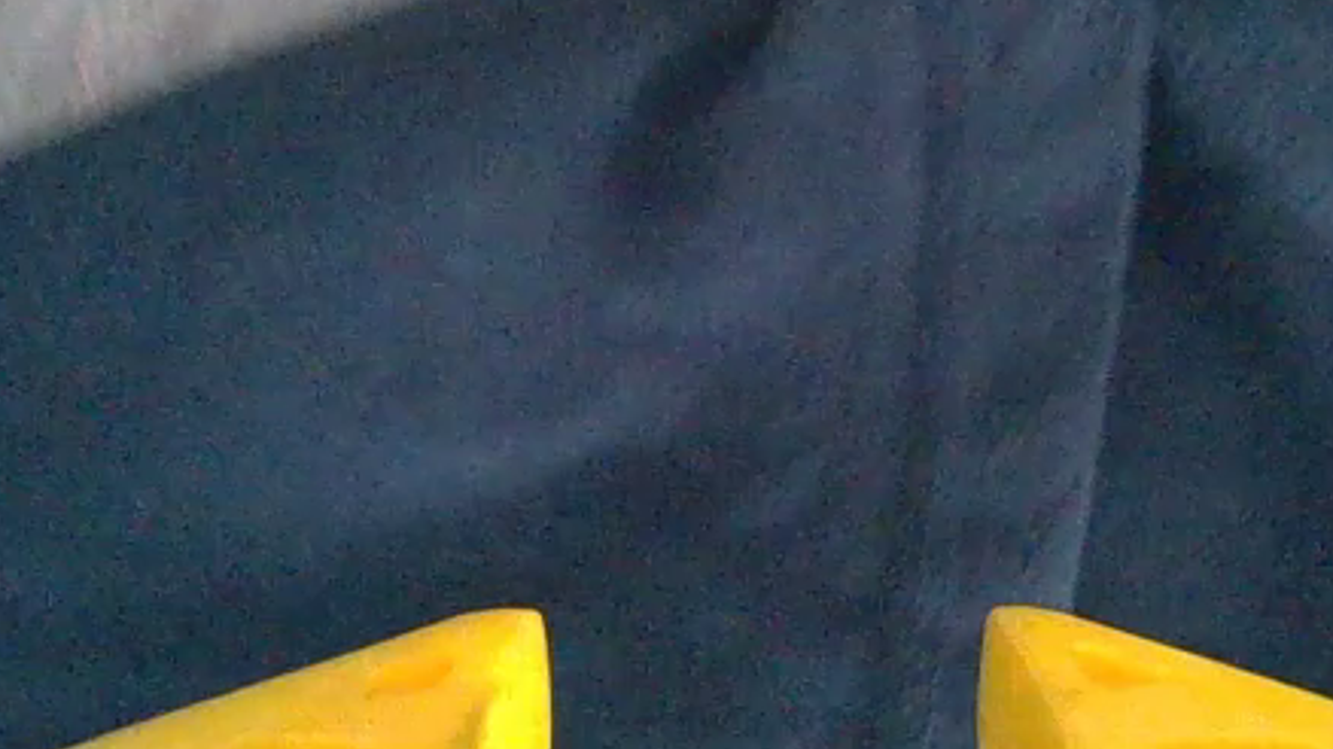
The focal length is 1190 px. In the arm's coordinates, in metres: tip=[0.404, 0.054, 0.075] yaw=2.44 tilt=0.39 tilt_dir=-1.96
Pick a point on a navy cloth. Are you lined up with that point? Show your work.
Navy cloth: pixel (926, 257)
Where the gripper would land: (820, 455)
Gap right in the image ≈ 0.014 m
Gap up in the image ≈ 0.026 m
Image right, in the arm's axes = (cos(yaw), sin(yaw)) = (cos(2.44), sin(2.44)) = (-0.764, 0.645)
Image up, in the arm's axes = (-sin(yaw), cos(yaw)) = (-0.645, -0.764)
Move = gap right × image right + gap up × image up = 0.014 × (-0.764, 0.645) + 0.026 × (-0.645, -0.764) = (-0.027, -0.011) m
Goal = tip + move = (0.404, 0.054) + (-0.027, -0.011) = (0.377, 0.043) m
Length of the move = √((-0.027)² + (-0.011)²) = 0.029 m
Lined up (within 0.02 m)? 0.029 ≥ 0.02, so no
